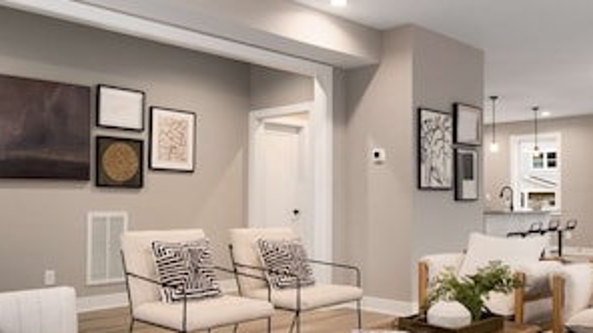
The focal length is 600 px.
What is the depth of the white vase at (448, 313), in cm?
280.5
